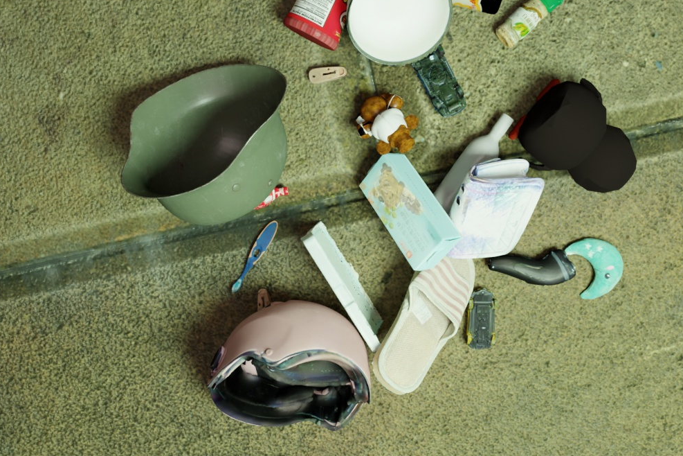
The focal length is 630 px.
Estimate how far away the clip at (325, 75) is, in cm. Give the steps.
Opposite edges: (308, 77), (347, 71)
True size across the view ≈ 6.1 cm
Size in pixels = sqrt((347 - 308)^2 + (77 - 71)^2) = 39 px
Depth = focal length * true size / size in pixels = 630 * 6.1 / 39 = 98.5 cm
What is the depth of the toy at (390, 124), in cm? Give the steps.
Opposite edges: (355, 123), (418, 123)
True size across the view ≈ 9.6 cm
Size in pixels = 418 - 355 = 63 px
Depth = focal length * true size / size in pixels = 630 * 9.6 / 63 = 96.0 cm
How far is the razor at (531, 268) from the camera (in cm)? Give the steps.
Opposite edges: (490, 270), (571, 262)
True size across the view ≈ 13.2 cm
Size in pixels = sqrt((571 - 490)^2 + (270 - 262)^2) = 81 px
Depth = focal length * true size / size in pixels = 630 * 13.2 / 81 = 102.7 cm
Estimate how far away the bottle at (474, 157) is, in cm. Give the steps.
Opposite edges: (512, 118), (438, 201)
True size across the view ≈ 17.6 cm
Size in pixels = sqrt((512 - 438)^2 + (201 - 118)^2) = 111 px
Depth = focal length * true size / size in pixels = 630 * 17.6 / 111 = 99.9 cm
